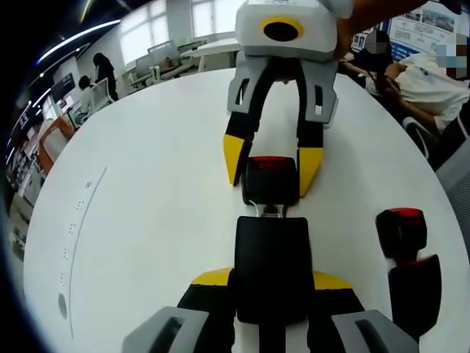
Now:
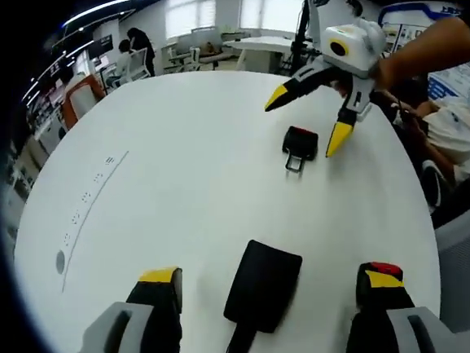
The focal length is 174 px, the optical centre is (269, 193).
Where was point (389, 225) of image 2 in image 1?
[394, 178]
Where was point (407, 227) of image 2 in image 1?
[411, 177]
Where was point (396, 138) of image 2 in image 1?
[372, 100]
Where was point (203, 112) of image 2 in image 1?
[173, 115]
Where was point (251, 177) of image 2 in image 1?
hidden
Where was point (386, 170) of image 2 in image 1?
[373, 129]
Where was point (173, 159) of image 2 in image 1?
[150, 165]
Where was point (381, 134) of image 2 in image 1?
[357, 99]
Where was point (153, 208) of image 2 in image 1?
[138, 219]
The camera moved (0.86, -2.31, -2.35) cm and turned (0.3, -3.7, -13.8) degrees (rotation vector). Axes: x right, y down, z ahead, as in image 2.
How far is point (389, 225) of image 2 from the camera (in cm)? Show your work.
Match in image 1: (394, 178)
Lens distortion: too large to triangulate
Depth by eye ≈ 20.8 cm
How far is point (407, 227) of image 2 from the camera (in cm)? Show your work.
Match in image 1: (411, 177)
Lens distortion: too large to triangulate
Depth by eye ≈ 20.9 cm
